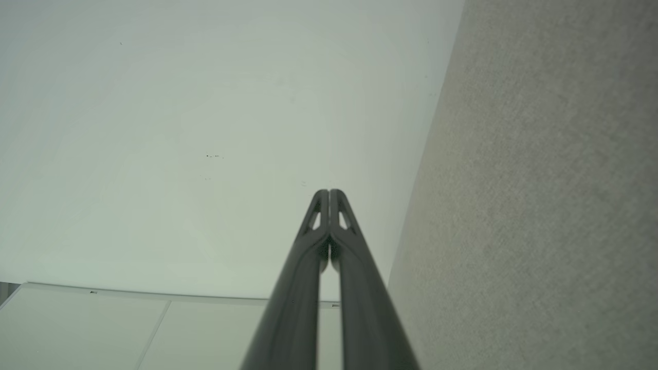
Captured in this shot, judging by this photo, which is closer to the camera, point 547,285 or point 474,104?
point 547,285

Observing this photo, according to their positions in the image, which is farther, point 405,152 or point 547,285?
point 405,152

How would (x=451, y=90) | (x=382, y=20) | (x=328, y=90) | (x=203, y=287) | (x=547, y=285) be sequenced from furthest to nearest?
(x=203, y=287) → (x=328, y=90) → (x=382, y=20) → (x=451, y=90) → (x=547, y=285)

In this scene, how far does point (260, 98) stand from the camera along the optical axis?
1.936 feet

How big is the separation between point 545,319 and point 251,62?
1.993 feet

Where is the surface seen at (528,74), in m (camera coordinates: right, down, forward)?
(0.139, -0.075, 0.168)

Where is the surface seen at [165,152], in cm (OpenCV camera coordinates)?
(-45.3, -8.4, 69.1)

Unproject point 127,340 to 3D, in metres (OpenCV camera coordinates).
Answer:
(-0.675, 0.533, 0.803)

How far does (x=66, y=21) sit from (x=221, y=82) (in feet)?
1.115

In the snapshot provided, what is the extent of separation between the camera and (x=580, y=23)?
0.425 feet

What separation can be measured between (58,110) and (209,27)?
46.8cm

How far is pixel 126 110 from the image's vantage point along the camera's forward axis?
0.623 meters

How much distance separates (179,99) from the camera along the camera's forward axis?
0.600 meters

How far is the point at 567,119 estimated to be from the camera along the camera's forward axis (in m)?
0.140

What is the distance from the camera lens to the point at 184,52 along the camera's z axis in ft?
1.756

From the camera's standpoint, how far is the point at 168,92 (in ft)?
1.939

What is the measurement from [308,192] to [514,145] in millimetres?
608

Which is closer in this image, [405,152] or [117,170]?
[405,152]

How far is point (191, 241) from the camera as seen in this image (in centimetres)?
89.6

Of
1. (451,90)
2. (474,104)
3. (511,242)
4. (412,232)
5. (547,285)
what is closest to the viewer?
(547,285)

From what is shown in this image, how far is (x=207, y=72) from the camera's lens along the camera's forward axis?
55.9 cm

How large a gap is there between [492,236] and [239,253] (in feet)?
2.927

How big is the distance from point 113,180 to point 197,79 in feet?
1.534
